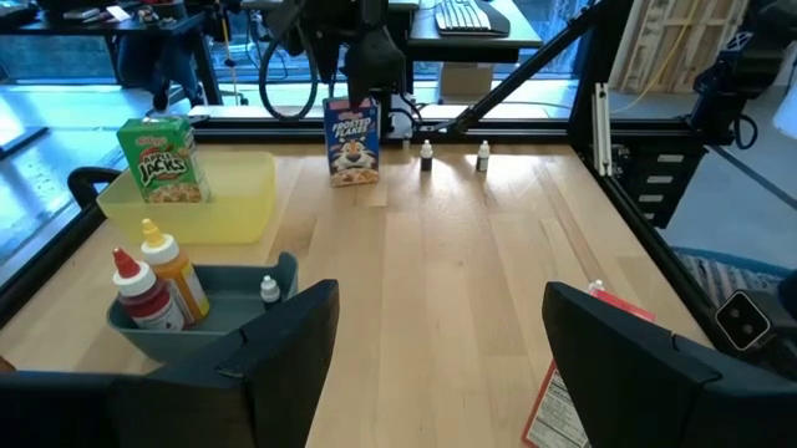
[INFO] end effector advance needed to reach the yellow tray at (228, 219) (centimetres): 37.1
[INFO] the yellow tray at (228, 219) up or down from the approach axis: down
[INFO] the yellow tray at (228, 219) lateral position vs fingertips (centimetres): 22.5 to the left
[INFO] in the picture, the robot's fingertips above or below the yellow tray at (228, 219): below
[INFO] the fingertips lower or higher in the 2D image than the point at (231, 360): higher
